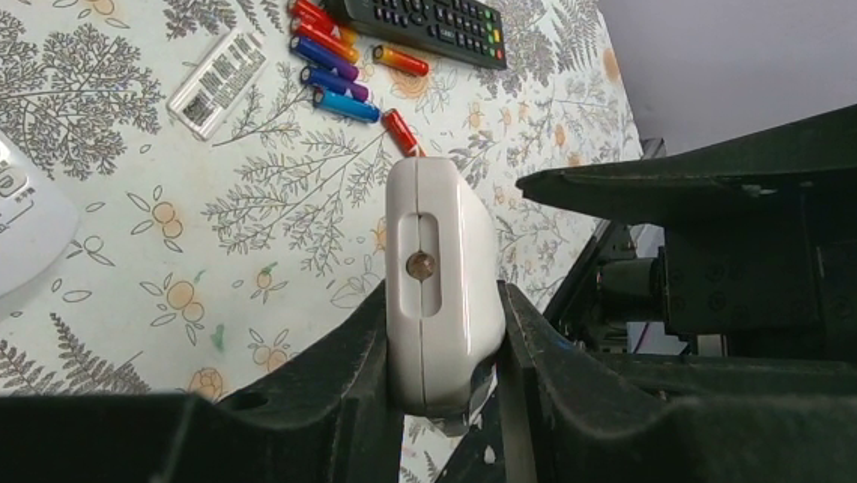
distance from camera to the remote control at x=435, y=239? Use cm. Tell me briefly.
The remote control at x=435, y=239 lies at roughly 10.6 centimetres from the camera.
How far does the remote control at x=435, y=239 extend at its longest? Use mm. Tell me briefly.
The physical length of the remote control at x=435, y=239 comes to roughly 47 millimetres.
